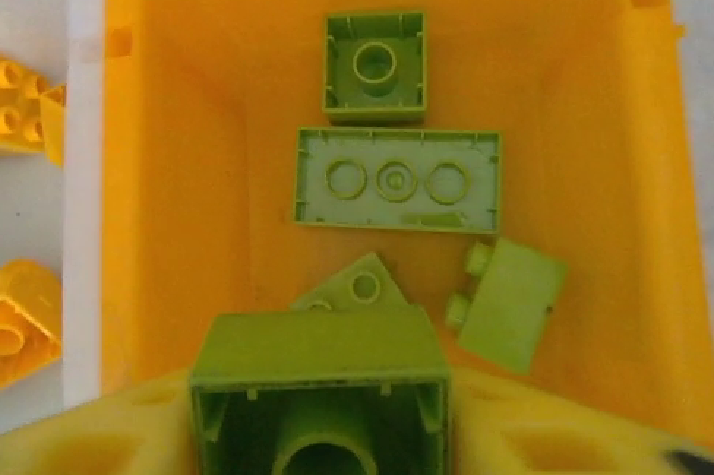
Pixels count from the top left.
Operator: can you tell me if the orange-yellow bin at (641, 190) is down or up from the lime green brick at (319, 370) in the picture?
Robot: up
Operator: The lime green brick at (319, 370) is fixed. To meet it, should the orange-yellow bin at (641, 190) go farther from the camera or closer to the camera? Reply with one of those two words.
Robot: closer
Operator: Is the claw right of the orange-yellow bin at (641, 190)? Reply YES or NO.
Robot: NO
